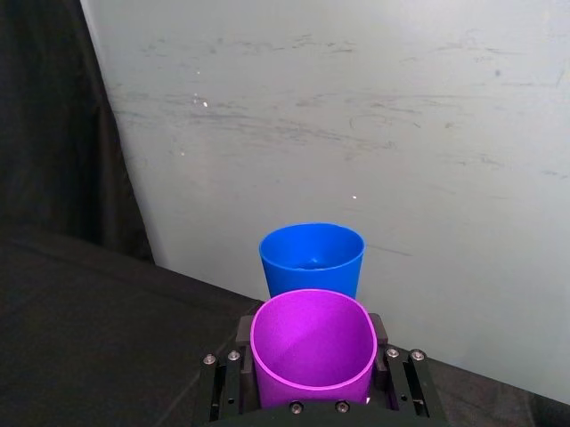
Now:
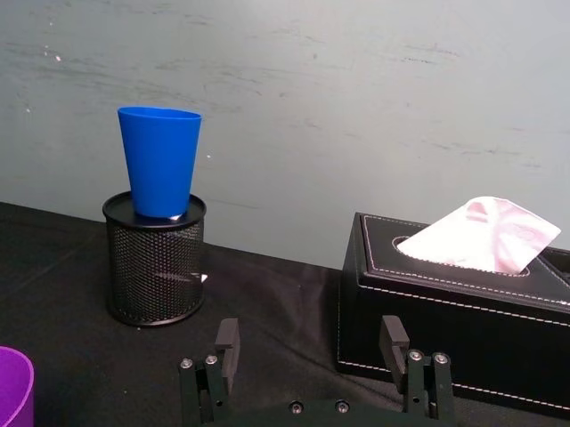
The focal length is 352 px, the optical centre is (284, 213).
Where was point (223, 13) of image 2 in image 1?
[372, 36]
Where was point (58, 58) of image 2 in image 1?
[205, 104]
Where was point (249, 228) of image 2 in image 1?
[402, 275]
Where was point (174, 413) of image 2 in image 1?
out of view
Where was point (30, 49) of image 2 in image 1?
[183, 98]
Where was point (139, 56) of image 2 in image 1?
[279, 94]
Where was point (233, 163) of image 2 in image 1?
[384, 204]
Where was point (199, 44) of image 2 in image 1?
[344, 75]
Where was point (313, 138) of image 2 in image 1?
[492, 177]
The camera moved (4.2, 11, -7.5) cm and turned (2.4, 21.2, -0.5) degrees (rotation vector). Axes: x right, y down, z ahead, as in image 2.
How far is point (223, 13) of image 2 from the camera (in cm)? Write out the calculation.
Same point in image 1: (372, 36)
Lens distortion: small
With the camera's turn undone = (372, 36) rotated by (-2.4, -21.2, 0.5) degrees = (241, 58)
Parallax in y = 58 - 13 = 45 px
Pixels from centre = 58 - 213 = -155 px
Depth = (focal length × move down - pixels from centre × move ahead) / parallax = (352 × 11 - (-155) × (-7.5)) / 45 = (3872 - 1162.5) / 45 = 2709.5 / 45 = 60.2 cm
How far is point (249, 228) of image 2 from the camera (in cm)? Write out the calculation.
Same point in image 1: (402, 275)
Lens distortion: small
With the camera's turn undone = (402, 275) rotated by (-2.4, -21.2, 0.5) degrees = (267, 287)
Parallax in y = 287 - 228 = 59 px
Pixels from centre = 287 - 213 = 74 px
Depth = (focal length × move down - pixels from centre × move ahead) / parallax = (352 × 11 - 74 × (-7.5)) / 59 = (3872 - (-555)) / 59 = 4427 / 59 = 75.0 cm
